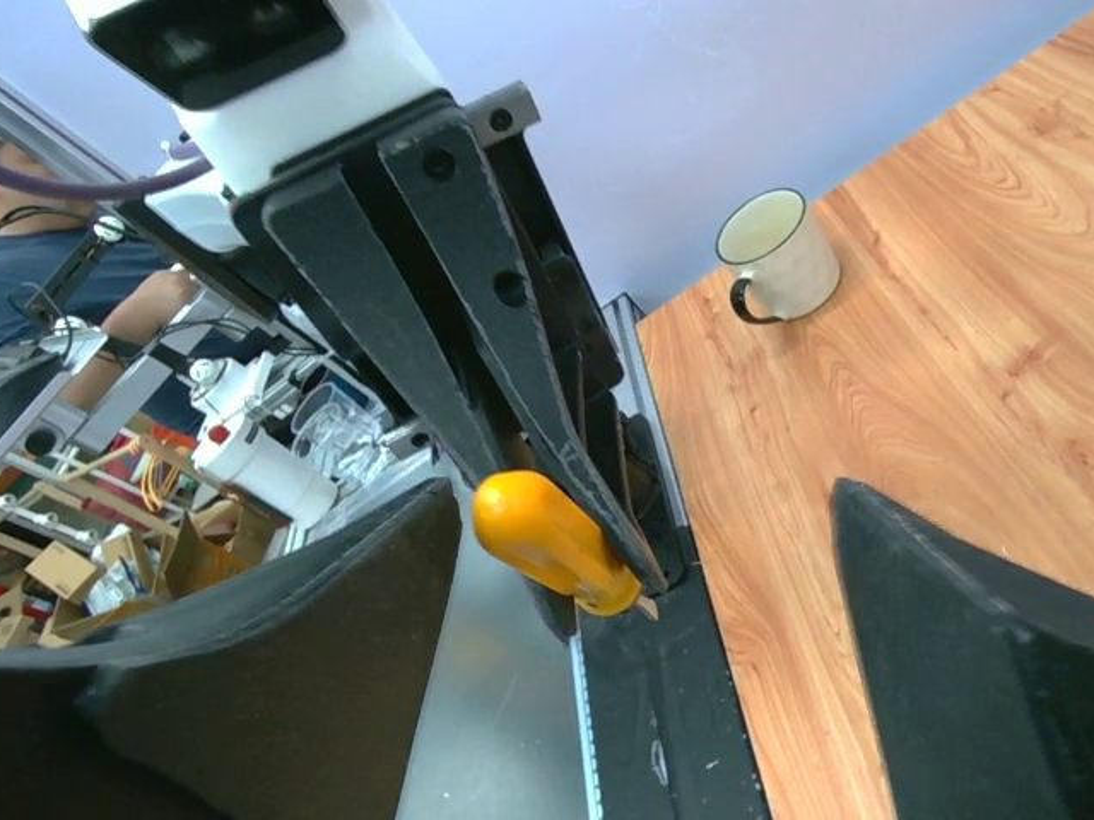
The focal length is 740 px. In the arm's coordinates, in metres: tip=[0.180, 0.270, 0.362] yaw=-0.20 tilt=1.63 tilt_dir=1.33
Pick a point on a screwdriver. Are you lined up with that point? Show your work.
Screwdriver: at (534, 528)
Spot straight below the gripper: below the image
Offset right in the image ~ -0.022 m
Offset up in the image ~ 0.000 m
Image right, in the arm's axes = (cos(yaw), sin(yaw)) = (cos(-0.20), sin(-0.20)) = (0.980, -0.199)
Image up, in the arm's axes = (-sin(yaw), cos(yaw)) = (0.199, 0.980)
Move = offset right * image right + offset up * image up = -0.022 * (0.980, -0.199) + 0.000 * (0.199, 0.980) = (-0.022, 0.004) m
Goal = tip + move = (0.180, 0.270) + (-0.022, 0.004) = (0.158, 0.274) m
Length of the move = sqrt((-0.022)**2 + 0.004**2) = 0.022 m
Lined up (within 0.02 m)? 0.022 >= 0.02, so no
